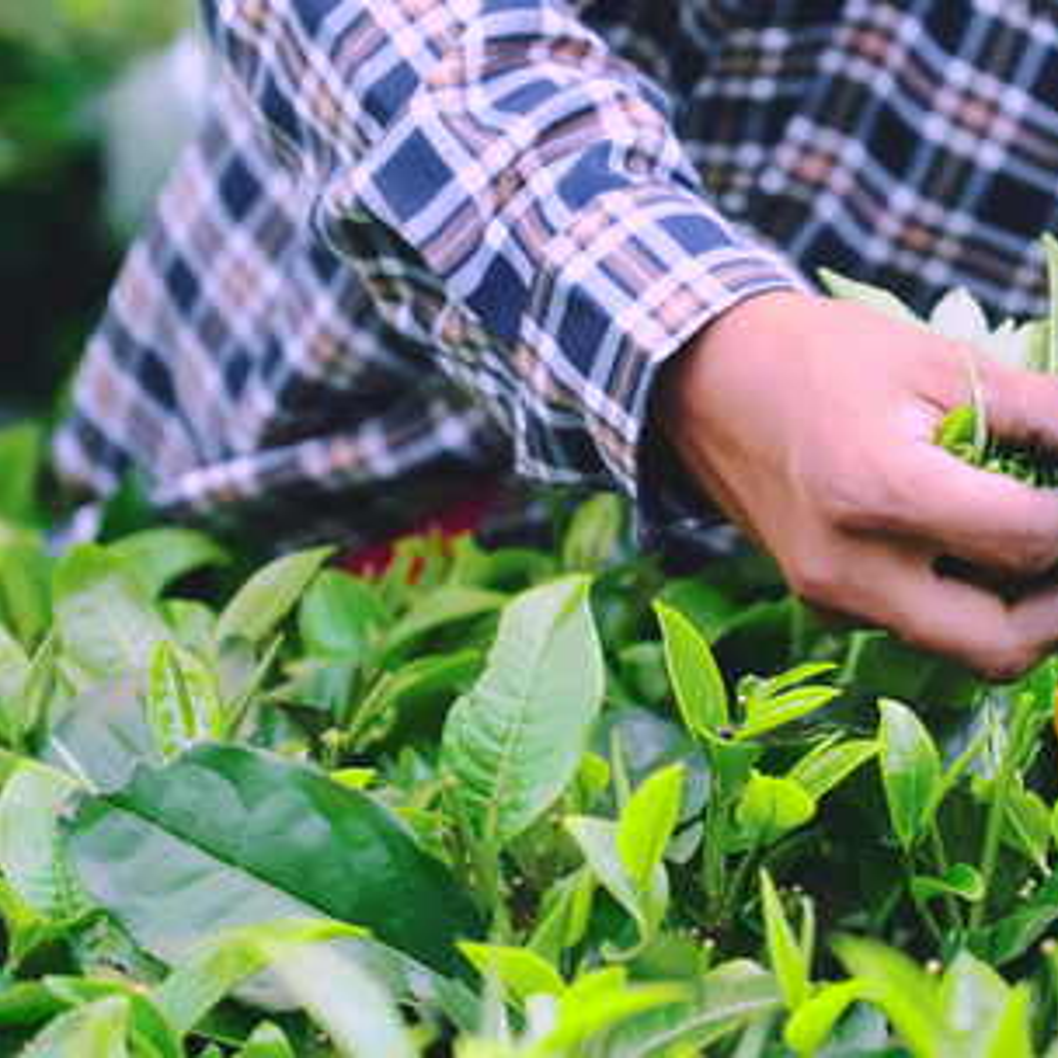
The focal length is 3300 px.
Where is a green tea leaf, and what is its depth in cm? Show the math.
Position in the image: (262, 857)
Opposite edges: (71, 823), (471, 903)
Size in pixels = √((471 - 71)² + (903 - 823)²) = 408 px
Real size ≈ 11.0 cm
Distance = focal length × real size / size in pixels = 3300 × 11.0 / 408 = 89.0 cm
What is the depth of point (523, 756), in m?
0.89
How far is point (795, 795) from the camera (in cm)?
88.0
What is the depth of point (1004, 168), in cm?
130.3
